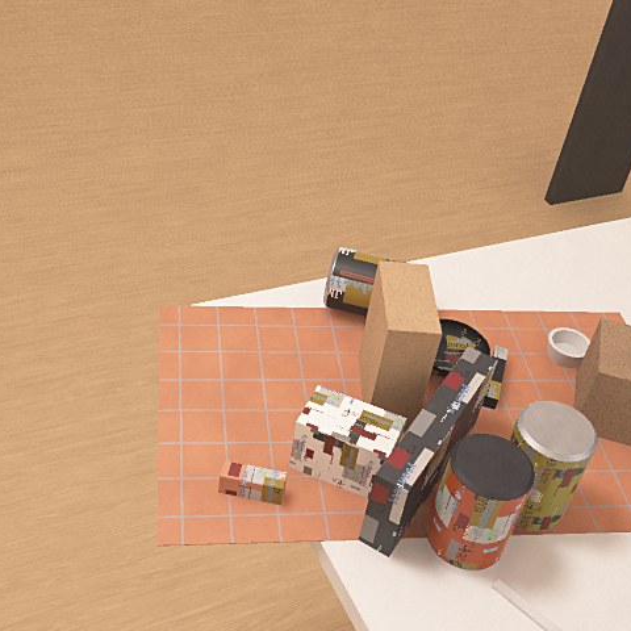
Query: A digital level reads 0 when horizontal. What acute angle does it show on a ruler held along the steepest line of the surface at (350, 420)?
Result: approximately 0°
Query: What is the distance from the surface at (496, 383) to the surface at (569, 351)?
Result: approximately 5 inches
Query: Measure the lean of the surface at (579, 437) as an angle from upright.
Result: approximately 90°
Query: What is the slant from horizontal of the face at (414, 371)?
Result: approximately 90°
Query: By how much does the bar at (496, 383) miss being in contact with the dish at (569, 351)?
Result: approximately 2 inches
